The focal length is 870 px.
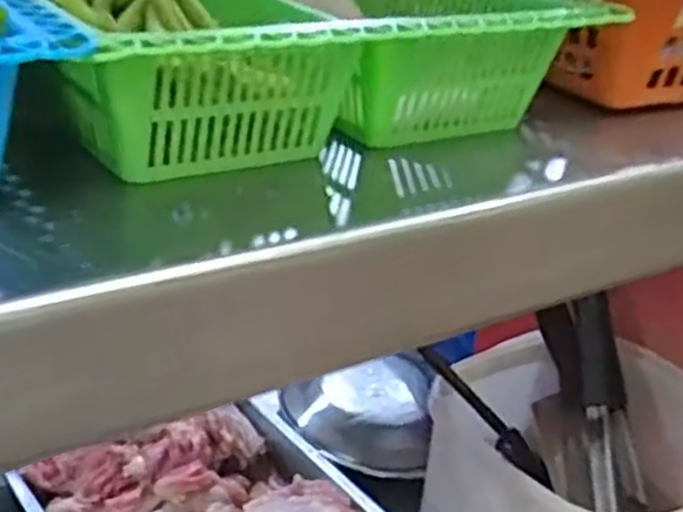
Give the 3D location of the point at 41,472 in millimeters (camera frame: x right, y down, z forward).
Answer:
(-271, 196, 754)

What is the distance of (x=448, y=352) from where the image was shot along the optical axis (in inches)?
40.33

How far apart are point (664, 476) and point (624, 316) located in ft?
0.468

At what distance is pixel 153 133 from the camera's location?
27.9 cm

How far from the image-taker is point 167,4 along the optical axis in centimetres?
31.6

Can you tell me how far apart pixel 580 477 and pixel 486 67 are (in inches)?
19.53

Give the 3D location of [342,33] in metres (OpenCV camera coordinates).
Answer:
(0.000, -0.069, 0.287)

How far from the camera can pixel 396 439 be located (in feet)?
2.856

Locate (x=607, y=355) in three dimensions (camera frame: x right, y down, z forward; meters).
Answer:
(0.228, 0.088, 0.773)

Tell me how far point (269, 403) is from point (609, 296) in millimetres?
345

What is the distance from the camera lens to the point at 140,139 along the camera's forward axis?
0.914ft

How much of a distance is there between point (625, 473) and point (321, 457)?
0.269 m

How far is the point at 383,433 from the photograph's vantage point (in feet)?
2.870

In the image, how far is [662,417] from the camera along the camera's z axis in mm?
757

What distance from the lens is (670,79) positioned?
1.383 ft

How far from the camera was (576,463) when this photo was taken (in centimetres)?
75.3
